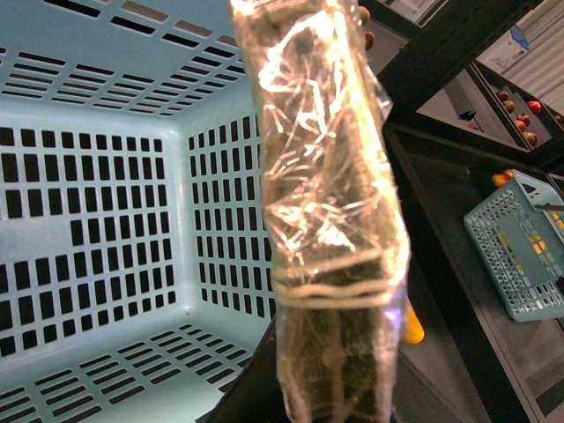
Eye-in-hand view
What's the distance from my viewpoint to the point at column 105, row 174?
~31.0 centimeters
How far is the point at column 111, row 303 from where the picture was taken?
~30.9 centimeters
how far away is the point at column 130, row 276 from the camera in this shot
~32.1 centimeters
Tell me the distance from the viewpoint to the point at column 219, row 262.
~33.0 centimeters
